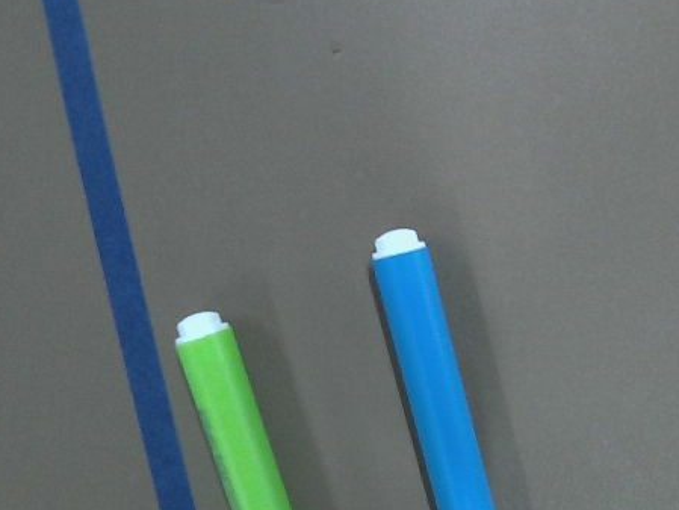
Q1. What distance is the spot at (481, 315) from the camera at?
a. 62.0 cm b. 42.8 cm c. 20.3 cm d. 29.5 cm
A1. c.

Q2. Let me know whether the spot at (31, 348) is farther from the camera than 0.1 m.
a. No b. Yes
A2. b.

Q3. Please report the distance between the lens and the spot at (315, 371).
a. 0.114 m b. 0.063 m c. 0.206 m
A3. c.

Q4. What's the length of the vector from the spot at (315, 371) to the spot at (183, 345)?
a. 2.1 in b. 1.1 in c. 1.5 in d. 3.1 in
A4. c.

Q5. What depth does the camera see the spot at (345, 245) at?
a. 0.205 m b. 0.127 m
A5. a.

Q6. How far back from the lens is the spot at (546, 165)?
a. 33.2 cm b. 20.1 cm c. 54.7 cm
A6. b.

